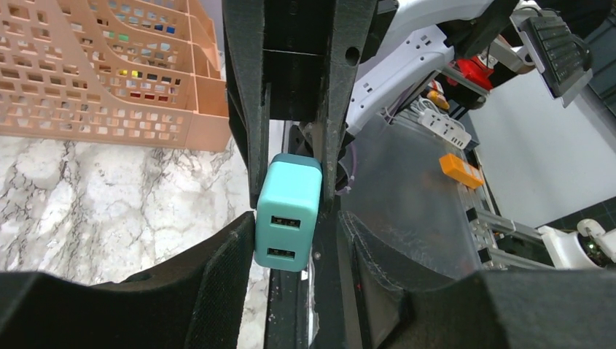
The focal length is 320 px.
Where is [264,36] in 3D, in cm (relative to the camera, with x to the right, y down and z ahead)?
(-2.3, -7.4, 17.2)

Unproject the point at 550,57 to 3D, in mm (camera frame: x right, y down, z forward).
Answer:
(418, -202, 537)

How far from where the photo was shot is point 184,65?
554 mm

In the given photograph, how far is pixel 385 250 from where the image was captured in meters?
0.096

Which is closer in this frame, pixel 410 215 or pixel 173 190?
pixel 173 190

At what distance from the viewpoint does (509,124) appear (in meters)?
2.334

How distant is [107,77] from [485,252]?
32.12 inches

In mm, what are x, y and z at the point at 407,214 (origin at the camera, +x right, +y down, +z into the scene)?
(219, 88, 693)

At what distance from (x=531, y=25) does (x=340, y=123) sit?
57.1 cm

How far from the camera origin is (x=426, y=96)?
3.269 ft

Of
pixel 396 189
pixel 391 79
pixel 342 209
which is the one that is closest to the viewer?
pixel 391 79

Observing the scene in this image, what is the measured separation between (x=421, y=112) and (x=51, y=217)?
0.869 m

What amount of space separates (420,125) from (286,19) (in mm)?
847

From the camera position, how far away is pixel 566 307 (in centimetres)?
3.2

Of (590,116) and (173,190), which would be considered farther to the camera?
(590,116)

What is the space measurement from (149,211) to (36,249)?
126 millimetres

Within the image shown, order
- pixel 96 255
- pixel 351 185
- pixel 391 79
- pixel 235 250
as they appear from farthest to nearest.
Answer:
pixel 351 185 > pixel 391 79 > pixel 96 255 > pixel 235 250

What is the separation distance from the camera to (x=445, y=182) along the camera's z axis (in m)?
0.834

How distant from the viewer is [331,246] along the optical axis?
54.9 centimetres

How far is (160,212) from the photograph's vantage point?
451mm

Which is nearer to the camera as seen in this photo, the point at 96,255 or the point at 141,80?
the point at 96,255

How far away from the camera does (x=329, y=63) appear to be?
0.164 meters

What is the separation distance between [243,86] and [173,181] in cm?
37.6
